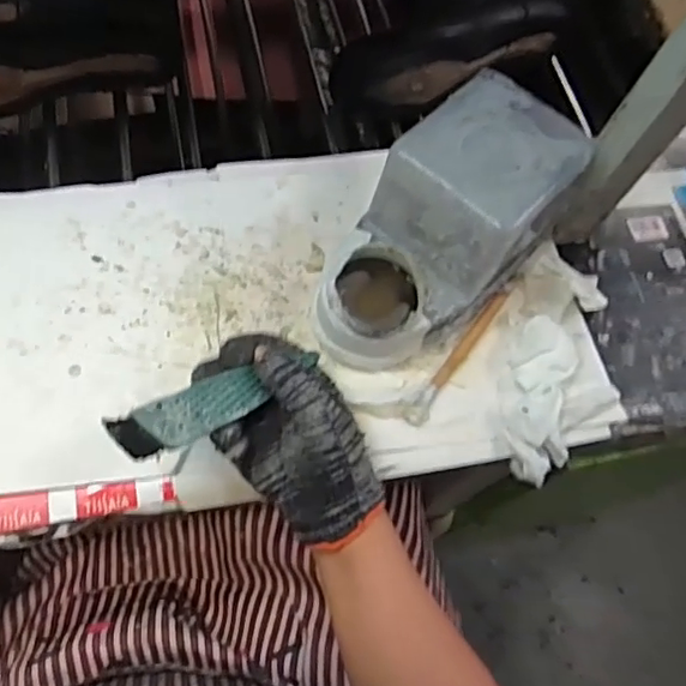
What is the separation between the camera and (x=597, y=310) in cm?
54.2

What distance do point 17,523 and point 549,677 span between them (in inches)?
42.06

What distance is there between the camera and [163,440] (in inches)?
14.56

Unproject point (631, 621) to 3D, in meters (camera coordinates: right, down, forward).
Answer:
(0.484, 0.474, 1.251)

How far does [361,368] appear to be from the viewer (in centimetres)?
50.1

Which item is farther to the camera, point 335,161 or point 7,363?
point 335,161

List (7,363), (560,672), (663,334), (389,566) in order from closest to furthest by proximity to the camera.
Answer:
(389,566), (7,363), (663,334), (560,672)

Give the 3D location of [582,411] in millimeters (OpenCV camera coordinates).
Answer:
(162, 47, 496)

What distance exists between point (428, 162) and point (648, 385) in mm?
237

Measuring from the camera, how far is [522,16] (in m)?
0.64

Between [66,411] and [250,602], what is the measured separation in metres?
0.23

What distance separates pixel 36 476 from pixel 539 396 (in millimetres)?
346

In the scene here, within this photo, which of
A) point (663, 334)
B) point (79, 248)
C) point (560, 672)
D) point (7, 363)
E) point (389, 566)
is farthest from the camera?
point (560, 672)

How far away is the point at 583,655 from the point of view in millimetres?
1245

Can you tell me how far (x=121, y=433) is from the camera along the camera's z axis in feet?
1.19

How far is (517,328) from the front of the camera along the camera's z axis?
52.8 cm

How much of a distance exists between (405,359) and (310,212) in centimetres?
14.3

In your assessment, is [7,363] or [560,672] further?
[560,672]

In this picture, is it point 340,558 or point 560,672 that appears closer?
point 340,558

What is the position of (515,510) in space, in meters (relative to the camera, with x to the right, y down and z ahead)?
(0.298, 0.294, 1.264)

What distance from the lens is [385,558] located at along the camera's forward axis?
0.41 m

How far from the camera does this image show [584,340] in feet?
1.78

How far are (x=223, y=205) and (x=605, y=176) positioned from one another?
0.917 ft
